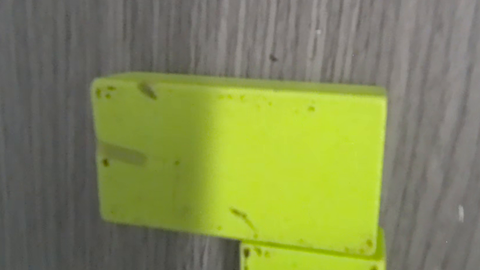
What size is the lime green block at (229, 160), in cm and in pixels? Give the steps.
Physical size ≈ 5.8 cm
Endpoints: (97, 151), (381, 171)
Apparent size = sqrt((381 - 97)^2 + (171 - 151)^2) = 285 px
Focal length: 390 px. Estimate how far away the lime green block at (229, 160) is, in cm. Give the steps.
Depth = focal length * physical size / apparent size = 390 * 5.8 / 285 = 7.9 cm
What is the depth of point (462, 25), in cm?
7.6
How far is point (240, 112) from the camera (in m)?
0.07
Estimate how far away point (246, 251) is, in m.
0.08
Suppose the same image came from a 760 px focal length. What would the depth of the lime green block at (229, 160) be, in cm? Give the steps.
Depth = focal length * physical size / apparent size = 760 * 5.8 / 285 = 15.5 cm
